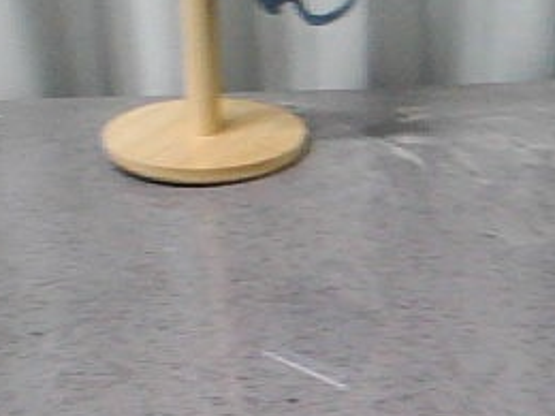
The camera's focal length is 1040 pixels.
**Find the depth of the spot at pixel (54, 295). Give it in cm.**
It's about 48.0 cm away.

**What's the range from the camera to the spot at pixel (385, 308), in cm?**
Roughly 45.5 cm from the viewpoint.

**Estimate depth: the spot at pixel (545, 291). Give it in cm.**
It's about 46.3 cm away.

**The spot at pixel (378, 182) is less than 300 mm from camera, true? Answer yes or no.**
No

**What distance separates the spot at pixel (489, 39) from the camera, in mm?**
It's 788 mm away.

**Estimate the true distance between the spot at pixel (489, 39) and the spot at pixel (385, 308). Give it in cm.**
Looks like 39.0 cm.

